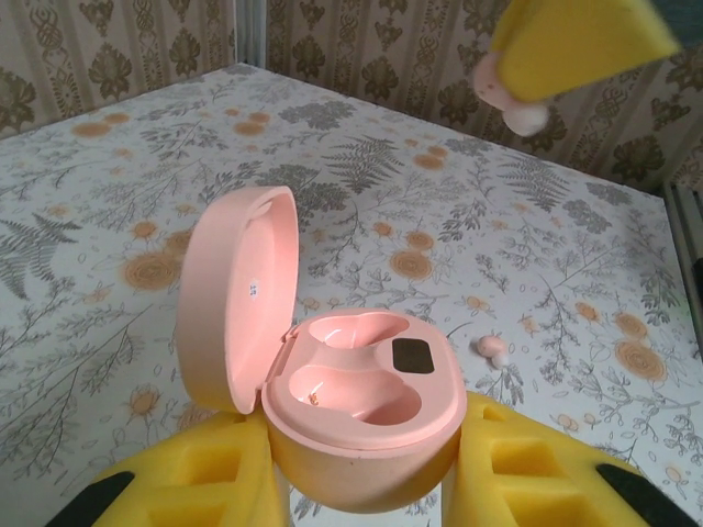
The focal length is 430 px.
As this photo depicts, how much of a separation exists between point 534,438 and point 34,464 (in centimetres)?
26.2

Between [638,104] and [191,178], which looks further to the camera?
[638,104]

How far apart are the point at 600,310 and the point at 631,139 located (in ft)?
1.204

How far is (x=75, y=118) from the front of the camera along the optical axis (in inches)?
20.18

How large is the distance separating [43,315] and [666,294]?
1.761 ft

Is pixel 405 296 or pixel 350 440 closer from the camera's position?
pixel 350 440

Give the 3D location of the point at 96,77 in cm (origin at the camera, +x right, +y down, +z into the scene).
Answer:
(-34.3, -24.8, 56.1)

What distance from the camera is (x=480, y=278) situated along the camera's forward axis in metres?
0.394

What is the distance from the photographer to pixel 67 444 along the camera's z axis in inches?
9.15

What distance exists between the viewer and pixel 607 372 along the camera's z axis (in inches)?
13.00

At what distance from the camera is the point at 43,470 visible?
22.1cm

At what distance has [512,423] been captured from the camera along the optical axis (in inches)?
2.97

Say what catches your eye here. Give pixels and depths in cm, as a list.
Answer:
- bud (508, 98): 12.7 cm
- open pink charging case (368, 401): 8.6 cm

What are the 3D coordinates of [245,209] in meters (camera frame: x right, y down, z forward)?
(-0.018, -0.009, 0.072)

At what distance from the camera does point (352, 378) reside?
0.088 metres

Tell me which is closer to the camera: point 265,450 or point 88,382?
point 265,450

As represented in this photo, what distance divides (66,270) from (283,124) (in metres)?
0.347

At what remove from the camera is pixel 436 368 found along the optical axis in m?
0.089
